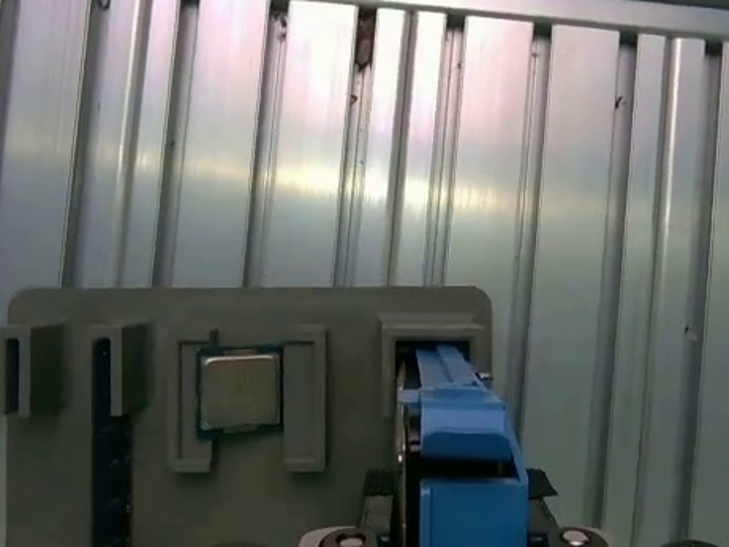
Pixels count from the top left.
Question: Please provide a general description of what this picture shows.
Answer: A grey holder carrying a square silver chip and other computer parts stands before a ribbed metallic surface, with a blue object in a slot at the right.

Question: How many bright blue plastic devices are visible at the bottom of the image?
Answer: One bright blue device

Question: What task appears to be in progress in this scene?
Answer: Handling computer components in a holder

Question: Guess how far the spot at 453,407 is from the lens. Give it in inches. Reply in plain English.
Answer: Looks like 5.1 inches.

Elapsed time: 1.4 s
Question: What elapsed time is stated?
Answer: 1.4 s

